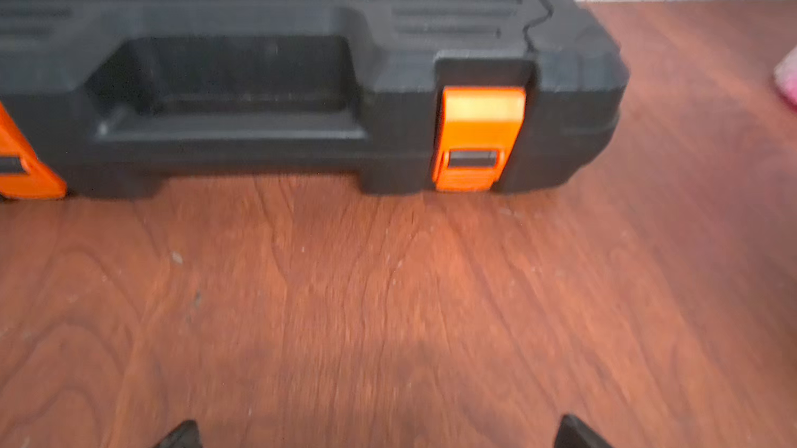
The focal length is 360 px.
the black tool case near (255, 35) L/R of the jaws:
left
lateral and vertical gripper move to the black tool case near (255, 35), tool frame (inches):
2.4 to the left and 3.4 up
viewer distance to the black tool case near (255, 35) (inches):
6.7
